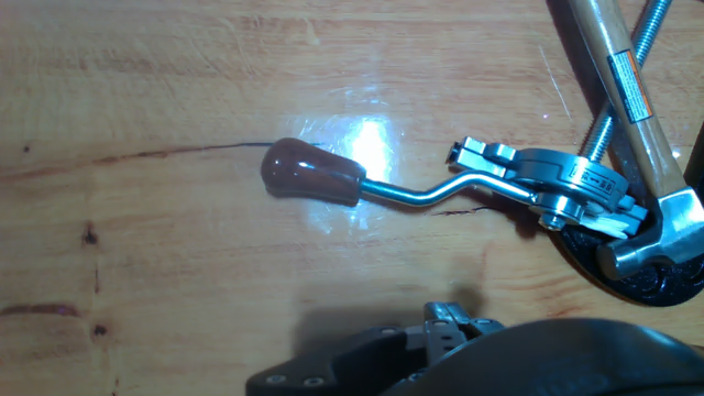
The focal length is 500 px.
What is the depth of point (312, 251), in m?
0.40
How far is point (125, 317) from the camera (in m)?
0.39
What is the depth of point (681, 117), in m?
0.42
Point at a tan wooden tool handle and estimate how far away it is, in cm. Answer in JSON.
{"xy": [612, 56], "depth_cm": 37.3}
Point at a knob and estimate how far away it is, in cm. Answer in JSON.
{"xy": [304, 171], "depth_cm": 35.7}
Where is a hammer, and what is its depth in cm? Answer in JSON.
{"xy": [668, 243], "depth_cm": 36.6}
